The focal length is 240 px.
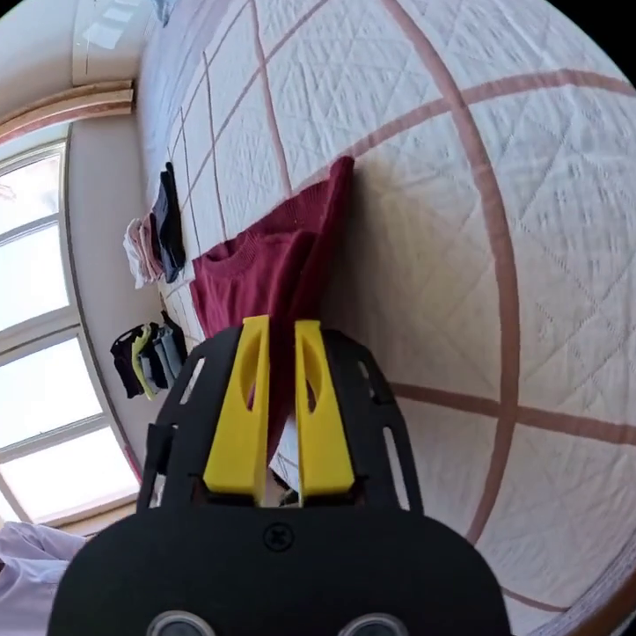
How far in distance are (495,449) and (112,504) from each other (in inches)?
86.48

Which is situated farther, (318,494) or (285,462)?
(285,462)

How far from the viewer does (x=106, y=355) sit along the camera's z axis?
3.273 feet

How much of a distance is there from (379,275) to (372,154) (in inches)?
3.25

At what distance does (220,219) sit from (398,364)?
13.12 inches

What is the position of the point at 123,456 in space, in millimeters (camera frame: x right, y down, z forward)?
(-1342, 936, 1166)

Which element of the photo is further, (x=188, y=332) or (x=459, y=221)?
(x=188, y=332)

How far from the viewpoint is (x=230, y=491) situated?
0.169 feet

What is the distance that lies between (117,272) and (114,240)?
175mm

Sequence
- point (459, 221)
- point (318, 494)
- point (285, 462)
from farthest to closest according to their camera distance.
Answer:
1. point (285, 462)
2. point (459, 221)
3. point (318, 494)

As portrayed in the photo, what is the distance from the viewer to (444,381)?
0.142 meters

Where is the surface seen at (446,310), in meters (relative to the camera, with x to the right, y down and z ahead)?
(0.076, -0.006, 0.136)

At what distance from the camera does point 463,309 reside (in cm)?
12.8

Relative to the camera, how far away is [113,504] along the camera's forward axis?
101.5 cm

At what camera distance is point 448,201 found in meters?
0.120

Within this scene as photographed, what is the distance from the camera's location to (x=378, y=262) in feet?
0.542

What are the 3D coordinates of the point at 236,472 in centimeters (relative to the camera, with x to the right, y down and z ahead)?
(-2.1, 4.1, 5.5)

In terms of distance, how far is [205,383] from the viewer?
3.08 inches

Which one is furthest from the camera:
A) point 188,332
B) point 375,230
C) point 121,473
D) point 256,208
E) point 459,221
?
point 121,473

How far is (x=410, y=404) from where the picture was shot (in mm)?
164

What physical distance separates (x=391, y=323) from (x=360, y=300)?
0.031 metres

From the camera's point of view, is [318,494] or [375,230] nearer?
[318,494]

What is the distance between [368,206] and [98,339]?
1450 millimetres
